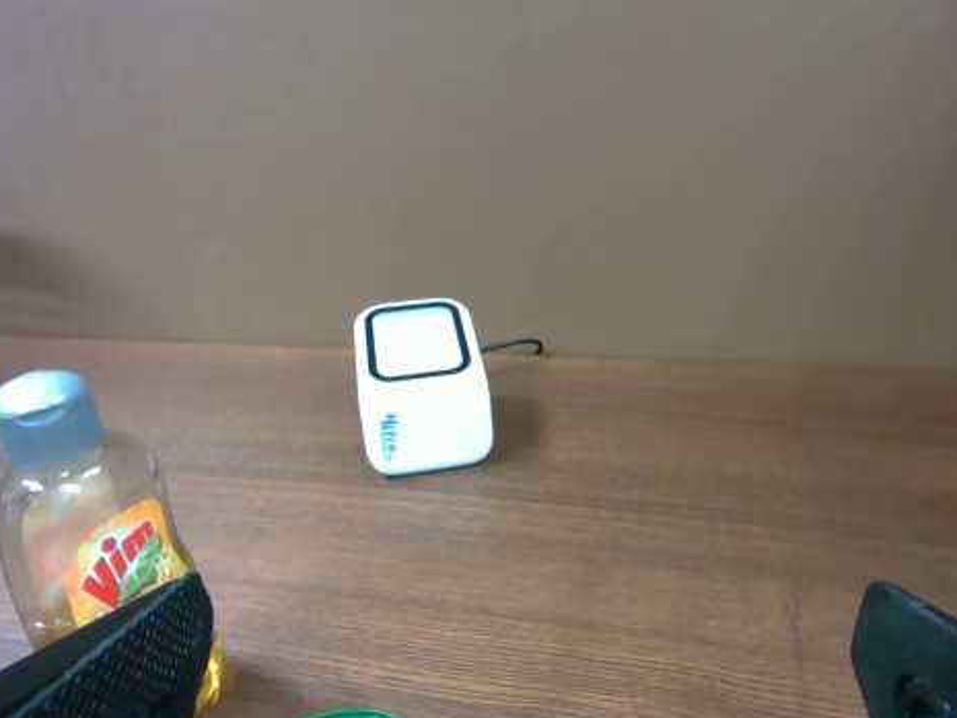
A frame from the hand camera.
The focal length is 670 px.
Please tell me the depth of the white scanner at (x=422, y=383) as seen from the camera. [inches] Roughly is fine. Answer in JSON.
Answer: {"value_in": 18}
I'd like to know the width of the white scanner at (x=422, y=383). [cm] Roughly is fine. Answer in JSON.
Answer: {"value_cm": 9}
